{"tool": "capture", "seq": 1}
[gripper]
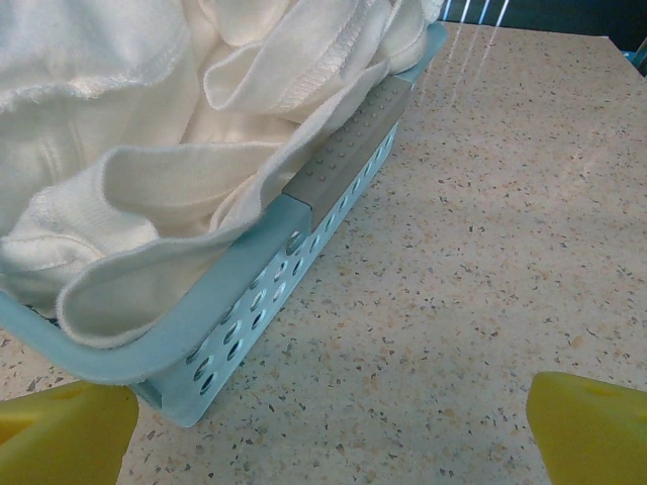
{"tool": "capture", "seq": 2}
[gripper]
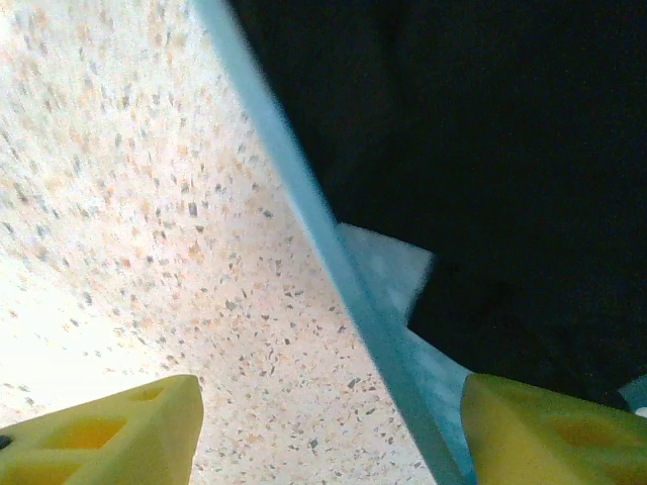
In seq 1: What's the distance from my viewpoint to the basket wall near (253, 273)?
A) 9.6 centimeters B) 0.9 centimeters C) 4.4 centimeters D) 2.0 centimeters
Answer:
A)
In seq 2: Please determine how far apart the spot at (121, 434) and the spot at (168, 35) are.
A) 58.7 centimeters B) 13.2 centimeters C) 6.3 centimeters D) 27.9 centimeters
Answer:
B)
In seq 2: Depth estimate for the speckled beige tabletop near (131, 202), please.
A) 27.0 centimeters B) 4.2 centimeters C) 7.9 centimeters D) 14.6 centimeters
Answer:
D)
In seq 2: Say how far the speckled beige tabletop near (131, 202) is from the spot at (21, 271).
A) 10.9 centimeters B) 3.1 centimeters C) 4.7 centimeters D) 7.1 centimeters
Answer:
C)
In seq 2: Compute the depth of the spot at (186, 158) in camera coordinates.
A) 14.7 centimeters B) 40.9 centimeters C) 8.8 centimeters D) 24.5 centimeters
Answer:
A)
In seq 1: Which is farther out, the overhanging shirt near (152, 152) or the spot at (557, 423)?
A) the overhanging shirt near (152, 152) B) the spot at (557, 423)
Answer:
A)
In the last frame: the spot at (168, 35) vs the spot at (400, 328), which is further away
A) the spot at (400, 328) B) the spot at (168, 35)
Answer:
A)
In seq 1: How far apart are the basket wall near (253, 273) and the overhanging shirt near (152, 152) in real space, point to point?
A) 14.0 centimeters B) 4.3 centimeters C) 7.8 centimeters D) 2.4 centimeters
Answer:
B)
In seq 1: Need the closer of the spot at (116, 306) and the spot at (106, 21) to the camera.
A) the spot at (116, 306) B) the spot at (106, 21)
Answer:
A)
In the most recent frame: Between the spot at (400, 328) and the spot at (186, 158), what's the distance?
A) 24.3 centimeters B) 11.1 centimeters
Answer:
B)
